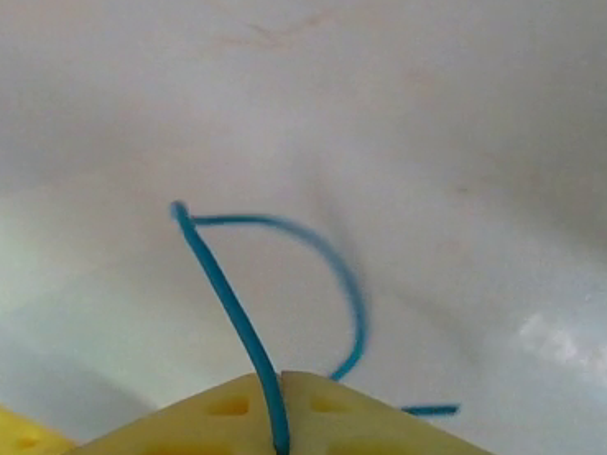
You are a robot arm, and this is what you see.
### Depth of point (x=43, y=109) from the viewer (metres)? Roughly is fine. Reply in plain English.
Looks like 0.19 m.

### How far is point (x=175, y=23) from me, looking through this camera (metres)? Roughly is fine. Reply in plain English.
0.14 m or so.

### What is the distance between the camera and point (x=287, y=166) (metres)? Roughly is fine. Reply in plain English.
The depth is 0.14 m.

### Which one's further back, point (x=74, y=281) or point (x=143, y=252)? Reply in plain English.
That would be point (x=74, y=281).

